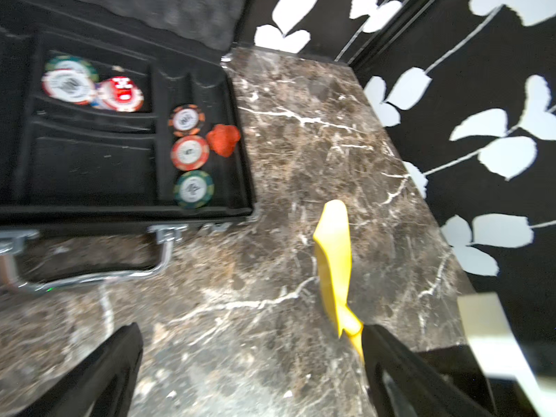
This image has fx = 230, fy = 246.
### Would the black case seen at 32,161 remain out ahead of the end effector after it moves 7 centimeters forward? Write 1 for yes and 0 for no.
1

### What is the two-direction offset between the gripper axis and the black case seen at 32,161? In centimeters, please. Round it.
Go 18 centimeters left and 3 centimeters up.

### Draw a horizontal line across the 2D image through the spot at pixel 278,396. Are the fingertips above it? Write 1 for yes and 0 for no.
1.

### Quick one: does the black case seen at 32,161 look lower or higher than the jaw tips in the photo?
The black case seen at 32,161 is higher in the photo.

